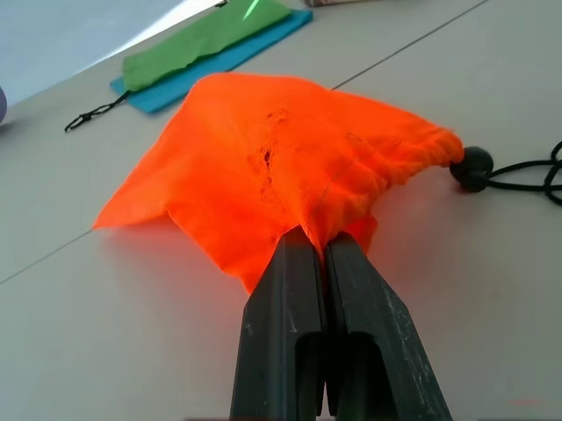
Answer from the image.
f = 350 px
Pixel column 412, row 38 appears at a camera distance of 27.4 centimeters.
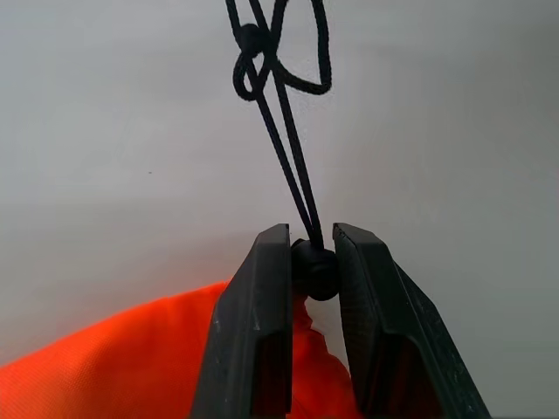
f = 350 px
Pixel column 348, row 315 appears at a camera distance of 7.9 centimeters.
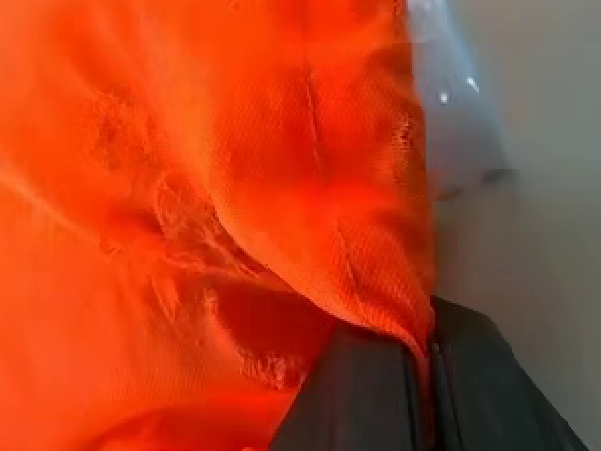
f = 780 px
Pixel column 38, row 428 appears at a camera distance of 12.4 centimeters.
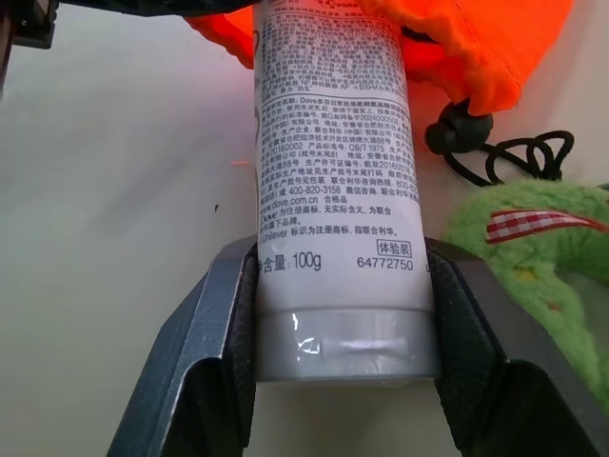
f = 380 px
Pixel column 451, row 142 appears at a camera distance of 12.5 centimeters.
